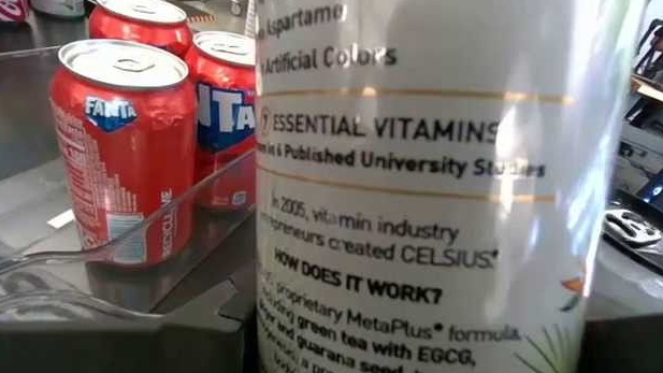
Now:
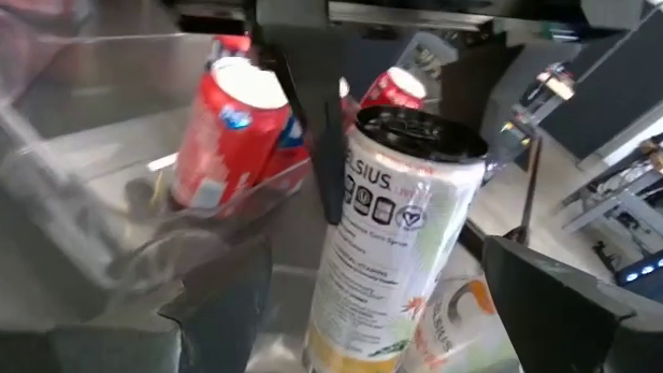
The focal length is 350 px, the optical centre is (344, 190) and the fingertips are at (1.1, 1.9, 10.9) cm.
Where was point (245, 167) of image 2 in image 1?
[161, 184]
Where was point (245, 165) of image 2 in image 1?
[159, 181]
